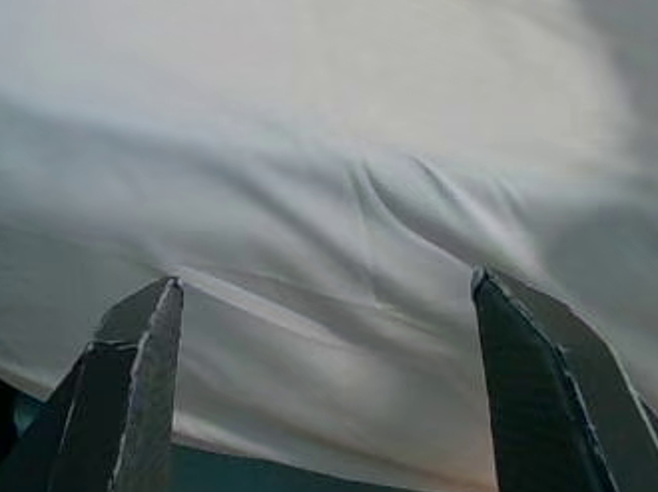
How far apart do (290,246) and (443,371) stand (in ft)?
0.266

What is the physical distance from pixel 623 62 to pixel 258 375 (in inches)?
8.18

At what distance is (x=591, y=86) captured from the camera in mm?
348

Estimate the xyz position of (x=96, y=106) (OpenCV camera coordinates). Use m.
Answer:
(-0.082, -0.050, 0.278)

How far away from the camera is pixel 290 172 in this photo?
28.6 cm

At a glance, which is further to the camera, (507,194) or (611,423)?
(507,194)

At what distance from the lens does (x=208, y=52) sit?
12.05 inches

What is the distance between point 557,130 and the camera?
0.323m

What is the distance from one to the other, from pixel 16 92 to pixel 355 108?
0.123m

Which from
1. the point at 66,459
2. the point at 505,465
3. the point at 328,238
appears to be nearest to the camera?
the point at 66,459

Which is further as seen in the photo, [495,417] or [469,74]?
[469,74]

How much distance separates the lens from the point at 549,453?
87 mm

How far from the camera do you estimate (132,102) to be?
282 millimetres

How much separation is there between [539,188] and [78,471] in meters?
0.254

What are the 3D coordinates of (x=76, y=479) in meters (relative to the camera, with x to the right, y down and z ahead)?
(-0.023, 0.021, 0.072)

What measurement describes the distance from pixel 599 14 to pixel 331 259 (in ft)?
0.638

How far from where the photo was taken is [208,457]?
37.9 centimetres

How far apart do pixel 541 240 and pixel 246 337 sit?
114 millimetres

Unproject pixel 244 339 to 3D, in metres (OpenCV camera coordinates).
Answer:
(-0.033, 0.036, 0.315)

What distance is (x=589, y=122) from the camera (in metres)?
0.331

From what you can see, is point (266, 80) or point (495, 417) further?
point (266, 80)

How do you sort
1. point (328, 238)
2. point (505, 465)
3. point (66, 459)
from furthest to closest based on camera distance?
point (328, 238) → point (505, 465) → point (66, 459)

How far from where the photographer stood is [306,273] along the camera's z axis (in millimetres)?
299
